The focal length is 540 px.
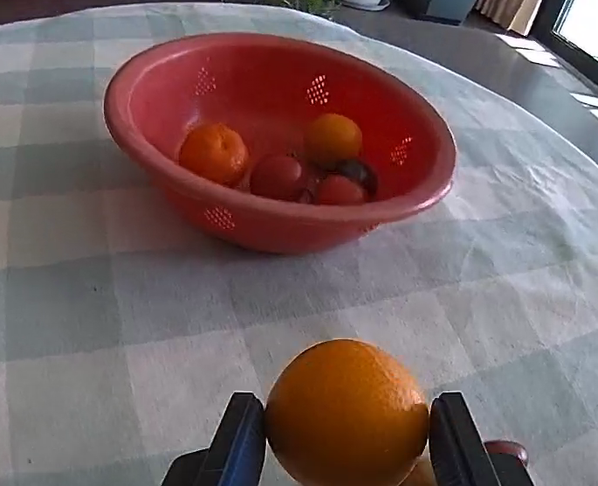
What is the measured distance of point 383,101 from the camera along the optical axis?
1.147 ft

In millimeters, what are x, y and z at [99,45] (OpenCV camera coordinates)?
(-177, -173, 429)

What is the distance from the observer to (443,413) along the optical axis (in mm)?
110

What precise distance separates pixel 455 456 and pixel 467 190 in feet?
0.996

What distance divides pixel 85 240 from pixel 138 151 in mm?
63

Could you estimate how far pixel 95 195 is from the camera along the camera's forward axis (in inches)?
11.50

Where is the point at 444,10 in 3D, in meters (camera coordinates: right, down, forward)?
(0.639, -1.062, 2.217)

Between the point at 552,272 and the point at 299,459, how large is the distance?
0.271 meters

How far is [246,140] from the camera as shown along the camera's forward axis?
0.358 meters

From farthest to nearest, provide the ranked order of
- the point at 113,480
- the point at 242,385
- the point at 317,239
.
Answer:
1. the point at 317,239
2. the point at 242,385
3. the point at 113,480

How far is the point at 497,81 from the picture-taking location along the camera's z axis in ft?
6.133

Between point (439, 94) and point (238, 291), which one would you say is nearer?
point (238, 291)

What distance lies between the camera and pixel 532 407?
0.244 m

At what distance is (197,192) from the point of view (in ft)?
0.731

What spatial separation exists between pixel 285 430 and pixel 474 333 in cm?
18.7

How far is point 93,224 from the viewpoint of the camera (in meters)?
0.275

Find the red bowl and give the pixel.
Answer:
[223,224]

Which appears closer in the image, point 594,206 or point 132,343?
point 132,343
